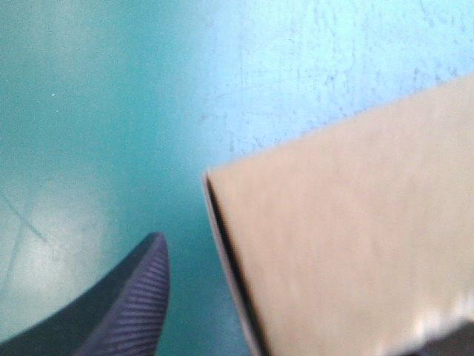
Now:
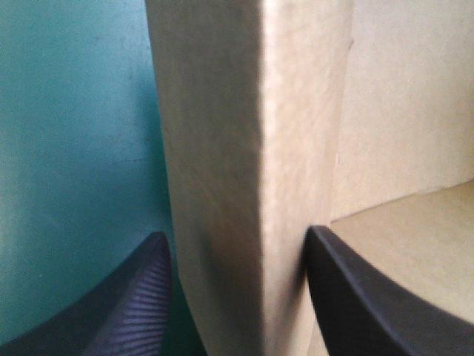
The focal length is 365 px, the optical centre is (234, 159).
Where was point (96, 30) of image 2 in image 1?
[204, 109]
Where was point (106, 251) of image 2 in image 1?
[211, 319]
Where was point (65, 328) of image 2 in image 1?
on the gripper
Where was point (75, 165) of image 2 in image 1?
[184, 234]
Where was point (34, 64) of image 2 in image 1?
[152, 143]
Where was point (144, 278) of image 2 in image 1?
on the gripper
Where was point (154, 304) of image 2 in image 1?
on the gripper
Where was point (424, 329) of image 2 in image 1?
on the gripper
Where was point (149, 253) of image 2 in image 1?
on the gripper
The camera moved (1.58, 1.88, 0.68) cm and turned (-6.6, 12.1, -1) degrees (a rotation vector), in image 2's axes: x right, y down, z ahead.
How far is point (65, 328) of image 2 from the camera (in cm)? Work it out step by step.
Same point in image 1: it moves with the camera, so can't triangulate
Estimated depth ≈ 6.8 cm
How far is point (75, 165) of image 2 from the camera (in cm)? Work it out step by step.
Same point in image 1: (184, 234)
Lens distortion: small
With the camera's turn undone = (184, 234) rotated by (6.6, -12.1, 1) degrees = (102, 192)
Shift in x = 102 − 75 = 27 px
Pixels from centre = 102 − 234 = -132 px
Depth = (focal length × move right − pixels from centre × move ahead) / shift = (365 × 1.58 − (-132) × 0.68) / 27 = (576.7 − (-89.76)) / 27 = 666.46 / 27 = 24.7 cm
